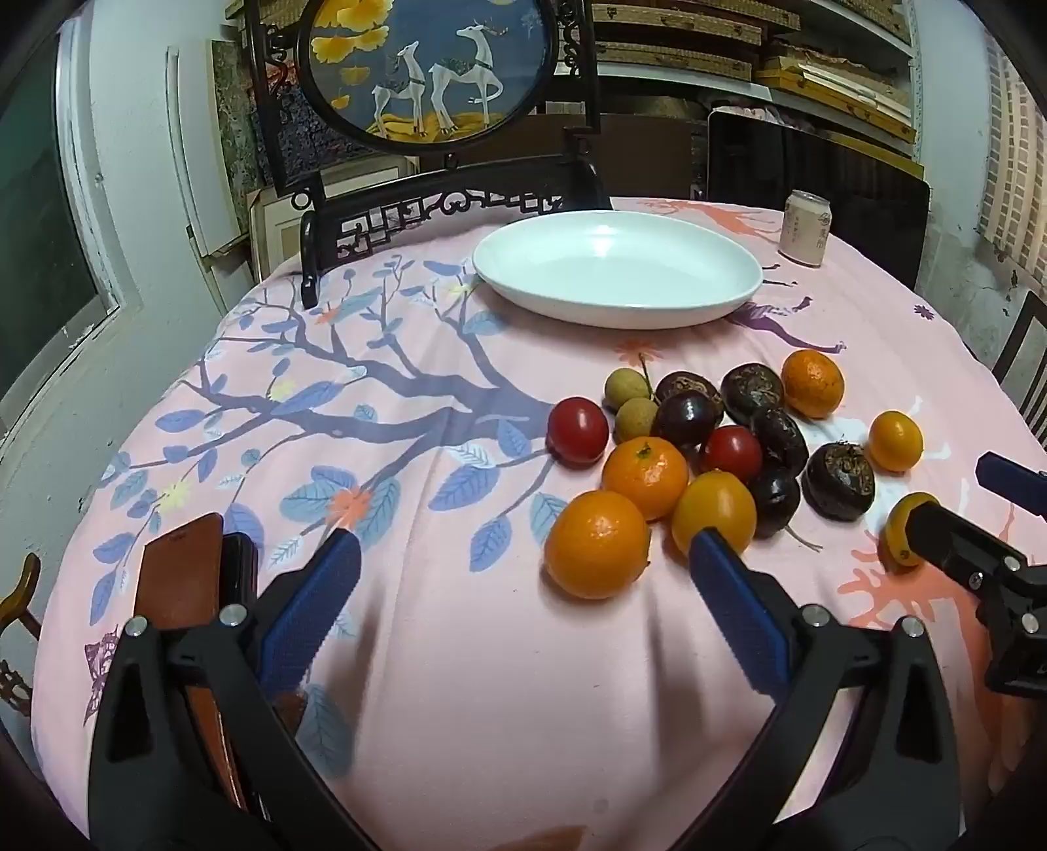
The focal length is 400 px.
1. Between the white plate at <587, 267> and the orange at <597, 542>, which is nearer the lens?
the orange
2. For a two-finger grasp, how wide is the orange at <597, 542>?
approximately 3.9 centimeters
